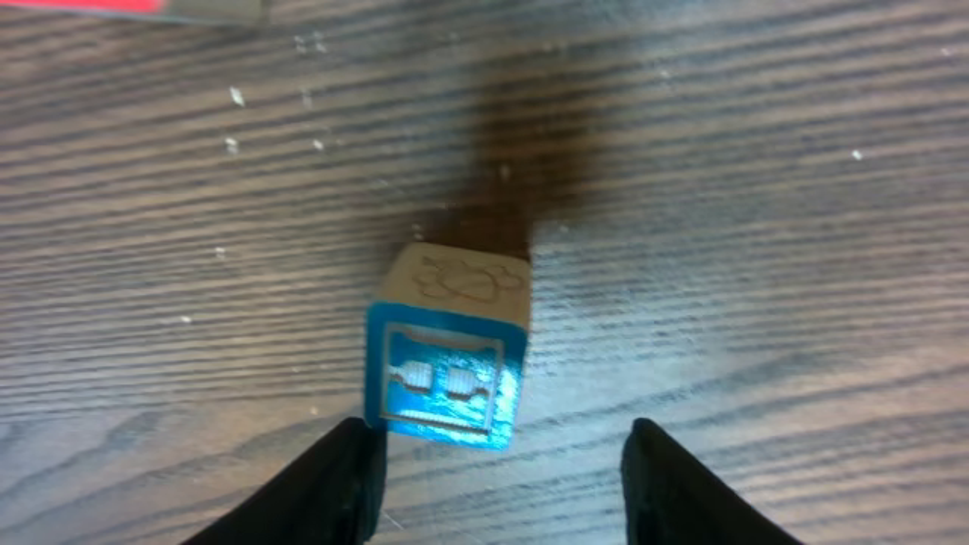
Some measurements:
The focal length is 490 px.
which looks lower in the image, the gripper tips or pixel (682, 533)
Pixel (682, 533)
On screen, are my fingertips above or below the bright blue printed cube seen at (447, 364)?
Below
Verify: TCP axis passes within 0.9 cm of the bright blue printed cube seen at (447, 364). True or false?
False
